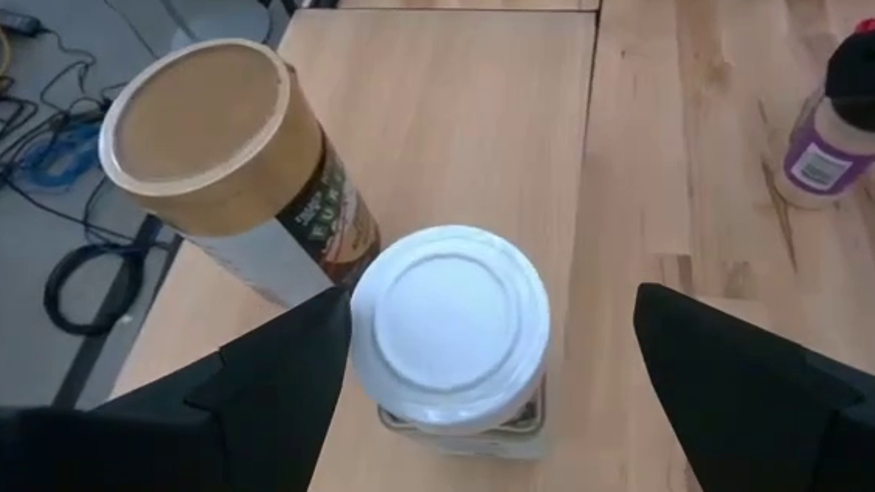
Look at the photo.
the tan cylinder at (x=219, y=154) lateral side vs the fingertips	Left
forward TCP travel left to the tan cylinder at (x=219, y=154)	4.7 cm
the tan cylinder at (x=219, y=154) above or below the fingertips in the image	Above
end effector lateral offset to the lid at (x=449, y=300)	1.2 cm left
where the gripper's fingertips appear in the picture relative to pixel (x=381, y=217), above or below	Below
